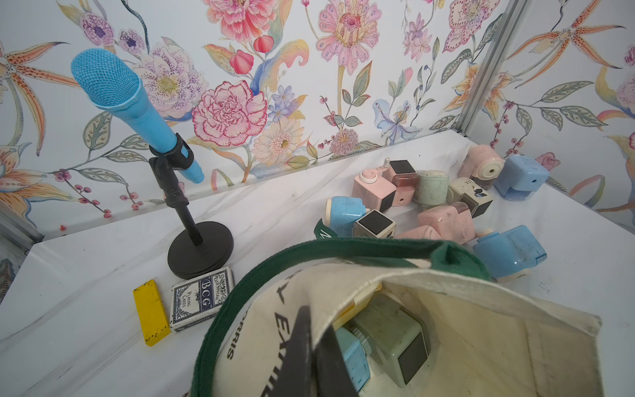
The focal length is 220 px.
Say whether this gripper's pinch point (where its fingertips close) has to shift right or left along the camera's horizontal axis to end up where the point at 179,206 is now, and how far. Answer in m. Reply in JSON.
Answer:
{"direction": "left", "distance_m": 0.191}

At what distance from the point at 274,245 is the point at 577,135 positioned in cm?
75.5

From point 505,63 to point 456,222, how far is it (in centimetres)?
56.2

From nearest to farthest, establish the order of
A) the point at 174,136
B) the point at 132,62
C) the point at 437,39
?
1. the point at 174,136
2. the point at 132,62
3. the point at 437,39

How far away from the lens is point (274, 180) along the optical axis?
557 mm

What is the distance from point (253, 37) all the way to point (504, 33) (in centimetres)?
67.6

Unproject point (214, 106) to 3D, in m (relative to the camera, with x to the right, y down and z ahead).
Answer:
(-0.201, -0.163, 0.447)

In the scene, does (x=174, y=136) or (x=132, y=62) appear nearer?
(x=174, y=136)

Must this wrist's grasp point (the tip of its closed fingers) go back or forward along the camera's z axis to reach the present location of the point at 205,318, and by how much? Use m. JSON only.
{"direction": "forward", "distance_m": 0.230}

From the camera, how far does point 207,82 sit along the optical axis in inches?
16.42

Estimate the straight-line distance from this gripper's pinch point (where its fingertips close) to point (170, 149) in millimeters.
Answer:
304

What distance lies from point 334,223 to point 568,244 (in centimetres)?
45.8

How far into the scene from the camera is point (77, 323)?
1.074 ft

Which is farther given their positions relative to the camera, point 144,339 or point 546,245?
point 546,245

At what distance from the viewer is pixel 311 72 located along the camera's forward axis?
0.483 m

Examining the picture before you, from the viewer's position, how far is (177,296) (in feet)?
1.107

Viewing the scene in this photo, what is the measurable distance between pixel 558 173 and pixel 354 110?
22.15 inches

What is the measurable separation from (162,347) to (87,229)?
0.344 meters

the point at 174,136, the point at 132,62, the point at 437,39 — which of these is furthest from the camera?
the point at 437,39

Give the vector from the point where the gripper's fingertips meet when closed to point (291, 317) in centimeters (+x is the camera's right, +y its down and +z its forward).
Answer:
(-1.1, 0.2, 0.4)

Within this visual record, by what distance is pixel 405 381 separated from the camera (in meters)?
0.250

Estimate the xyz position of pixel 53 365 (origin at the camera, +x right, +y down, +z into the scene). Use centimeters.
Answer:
(-34.5, 21.3, 29.3)

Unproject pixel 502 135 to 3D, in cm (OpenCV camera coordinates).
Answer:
(58.1, -16.8, 68.5)

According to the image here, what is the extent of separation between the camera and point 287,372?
0.064 meters

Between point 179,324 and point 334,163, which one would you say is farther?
point 334,163

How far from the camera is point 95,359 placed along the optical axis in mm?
297

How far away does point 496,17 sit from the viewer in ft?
1.924
